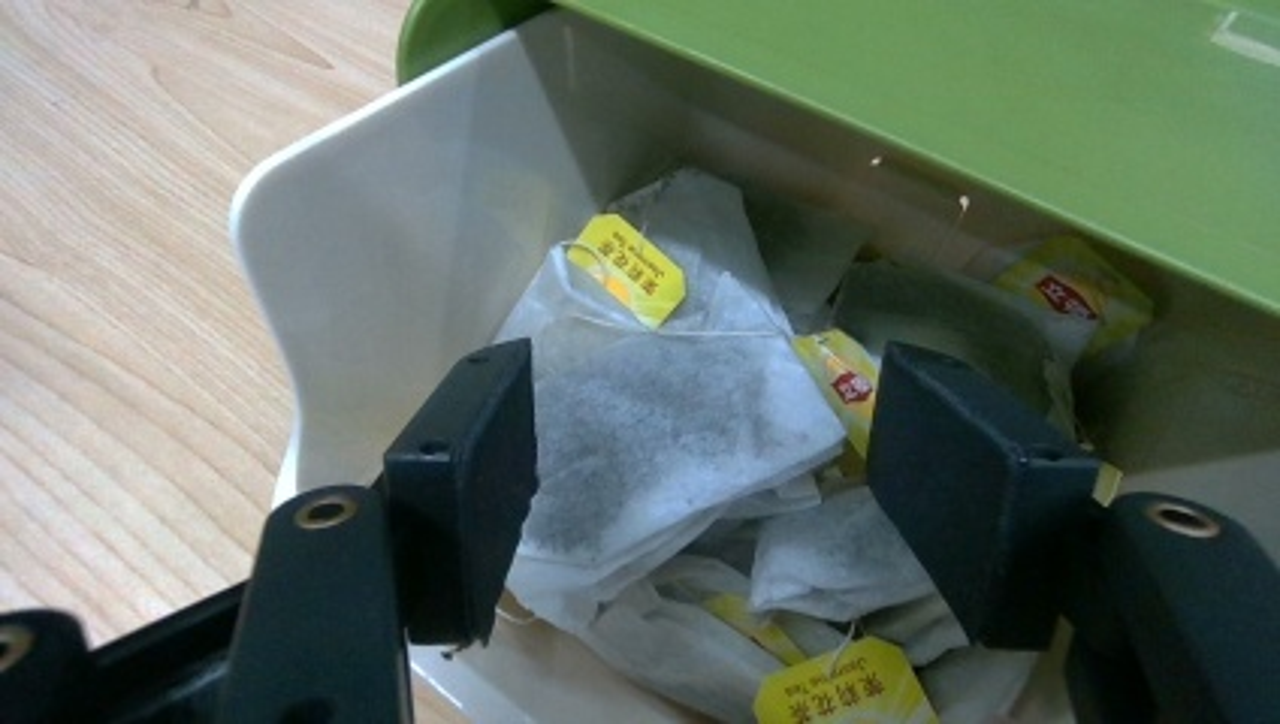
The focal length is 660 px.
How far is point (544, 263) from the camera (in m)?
0.149
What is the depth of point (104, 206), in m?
0.242
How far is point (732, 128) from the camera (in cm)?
17.8
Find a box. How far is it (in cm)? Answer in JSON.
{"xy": [403, 215], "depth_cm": 11.1}
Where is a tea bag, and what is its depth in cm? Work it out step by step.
Location: (837, 568)
Edges: (813, 508), (849, 617)
Apparent span = √((849 - 813)² + (617 - 508)²) = 115 px
Real span ≈ 1.9 cm
Distance from the camera = focal length · real span / apparent span = 660 · 1.9 / 115 = 10.9 cm
